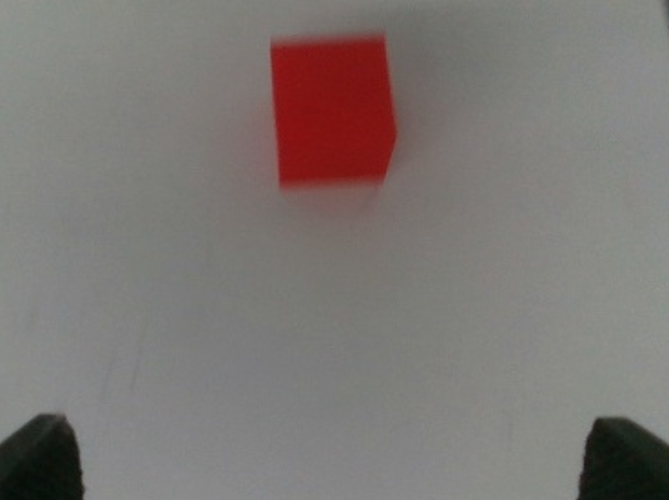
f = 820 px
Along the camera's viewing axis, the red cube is 33.7 cm out.
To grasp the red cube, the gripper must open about 4.9 cm.
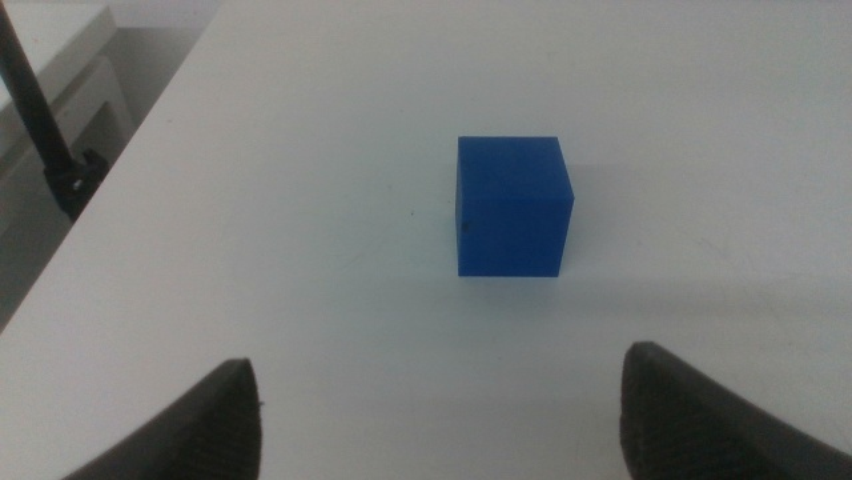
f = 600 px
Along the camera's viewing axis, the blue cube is 25.7 cm out.
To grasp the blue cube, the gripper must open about 4.9 cm.
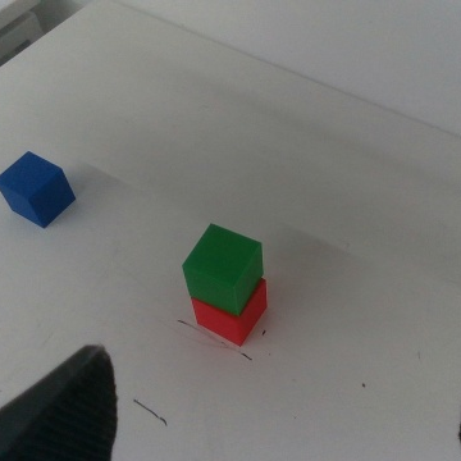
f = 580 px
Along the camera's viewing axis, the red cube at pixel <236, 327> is 51.3 cm out.
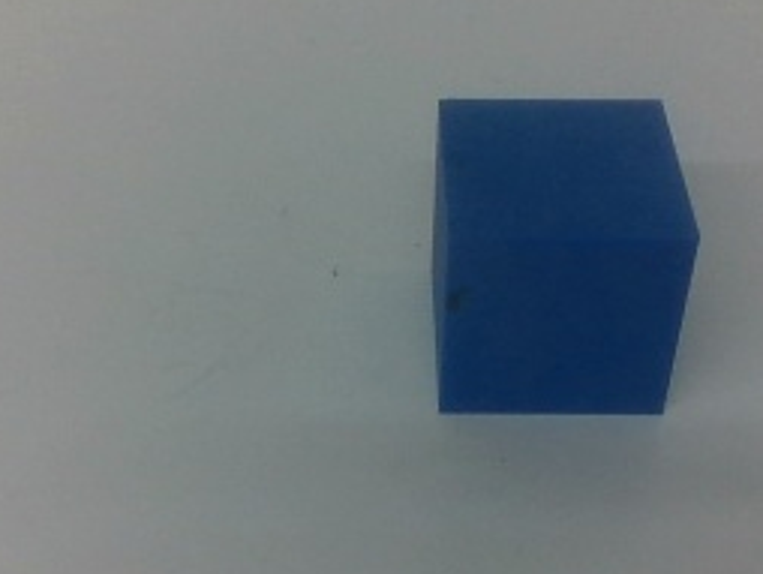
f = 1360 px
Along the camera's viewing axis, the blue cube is 25.7 cm out.
